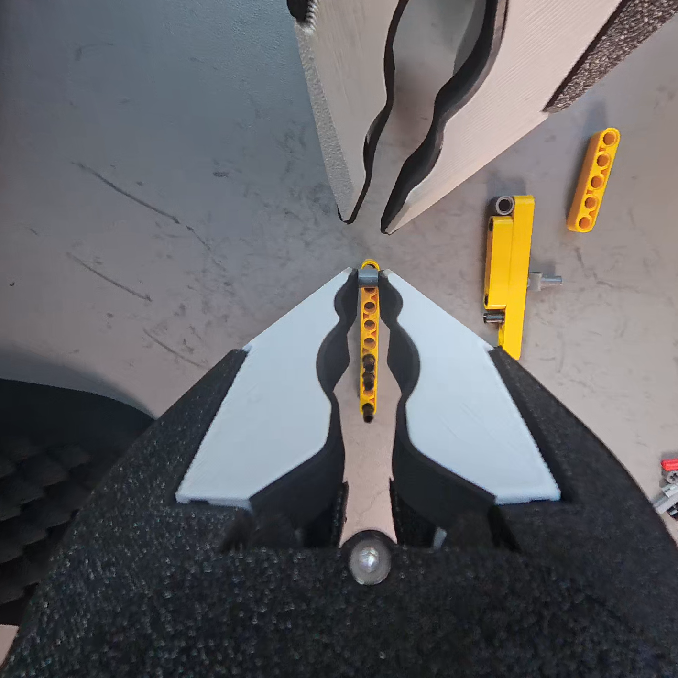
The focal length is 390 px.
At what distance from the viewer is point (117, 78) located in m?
0.15

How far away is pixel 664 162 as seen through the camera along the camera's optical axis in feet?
0.46

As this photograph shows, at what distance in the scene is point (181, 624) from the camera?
0.166ft

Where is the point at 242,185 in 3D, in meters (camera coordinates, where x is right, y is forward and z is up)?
(-0.038, 0.157, 0.064)

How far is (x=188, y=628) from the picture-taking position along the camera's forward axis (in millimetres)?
50

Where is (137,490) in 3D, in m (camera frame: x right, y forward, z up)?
(-0.032, 0.069, -0.024)

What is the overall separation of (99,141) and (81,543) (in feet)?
0.50

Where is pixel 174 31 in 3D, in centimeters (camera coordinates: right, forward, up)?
(-5.9, 14.0, 11.4)

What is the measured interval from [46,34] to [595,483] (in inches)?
8.59

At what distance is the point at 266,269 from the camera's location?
6.63 inches

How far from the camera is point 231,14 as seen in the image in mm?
136

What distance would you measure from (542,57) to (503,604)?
0.10 meters

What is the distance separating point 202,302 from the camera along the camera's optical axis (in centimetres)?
17.5

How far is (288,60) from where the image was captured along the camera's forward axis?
0.460 feet

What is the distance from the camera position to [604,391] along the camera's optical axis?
6.96 inches

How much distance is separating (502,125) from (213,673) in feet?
0.39

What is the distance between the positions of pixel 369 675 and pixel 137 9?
0.649 ft

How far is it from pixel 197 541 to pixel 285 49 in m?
0.16
